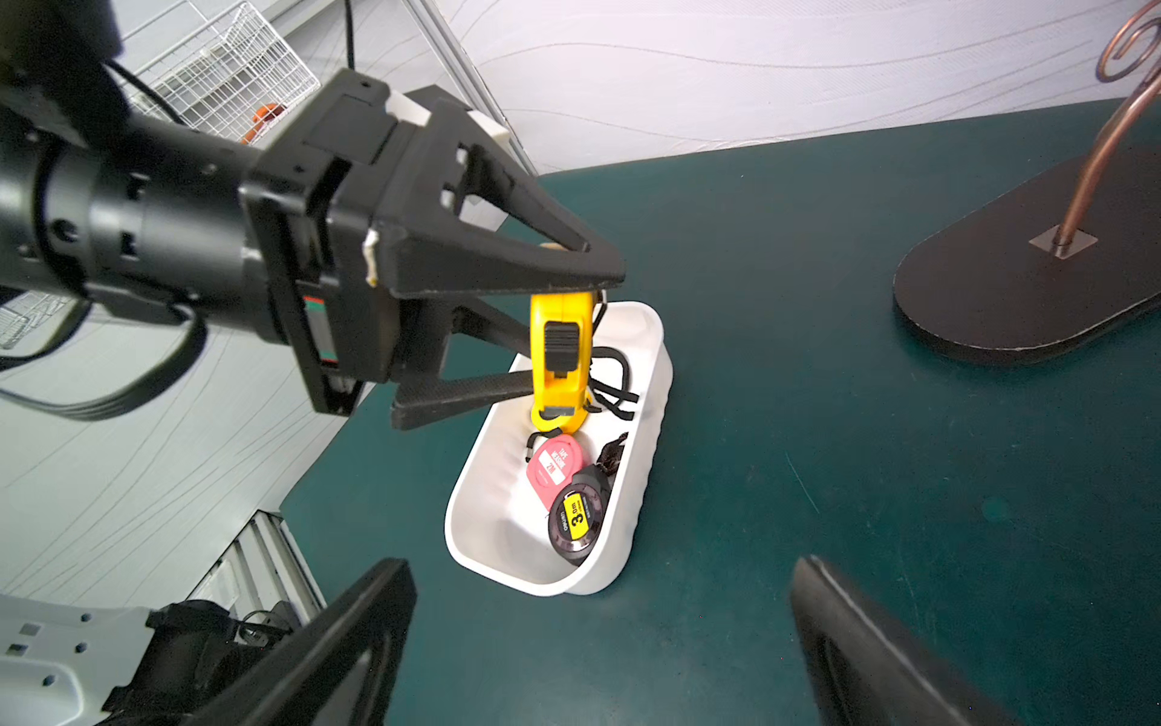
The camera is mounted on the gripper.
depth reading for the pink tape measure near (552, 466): 38.8 cm
